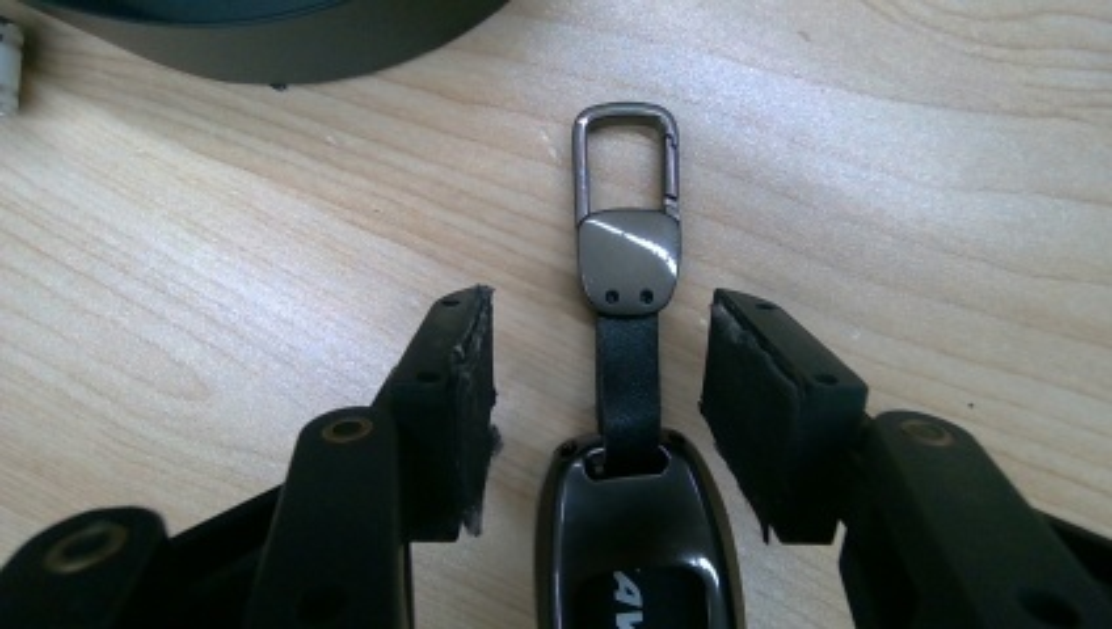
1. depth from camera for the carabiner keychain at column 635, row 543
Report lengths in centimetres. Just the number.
8.3
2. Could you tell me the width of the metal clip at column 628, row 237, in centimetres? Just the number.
2.2
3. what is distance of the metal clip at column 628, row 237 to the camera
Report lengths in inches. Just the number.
3.9
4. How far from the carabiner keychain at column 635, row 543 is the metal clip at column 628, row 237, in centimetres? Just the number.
4.9
